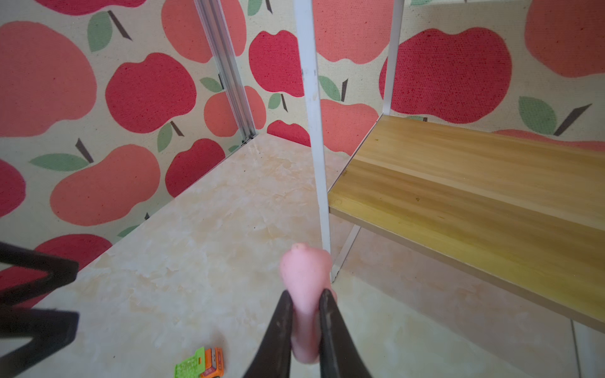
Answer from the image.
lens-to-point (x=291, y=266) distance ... 9 cm
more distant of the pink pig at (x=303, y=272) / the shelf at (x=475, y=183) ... the shelf
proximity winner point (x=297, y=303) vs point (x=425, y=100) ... point (x=297, y=303)
